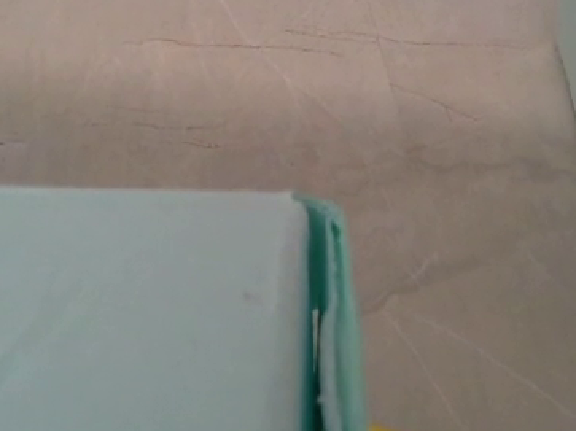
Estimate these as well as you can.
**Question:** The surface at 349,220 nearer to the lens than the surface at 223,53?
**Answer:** yes

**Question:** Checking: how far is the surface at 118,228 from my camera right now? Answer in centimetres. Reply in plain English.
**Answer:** 6.9cm.

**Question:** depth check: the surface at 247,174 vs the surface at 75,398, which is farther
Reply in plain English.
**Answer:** That's the surface at 247,174.

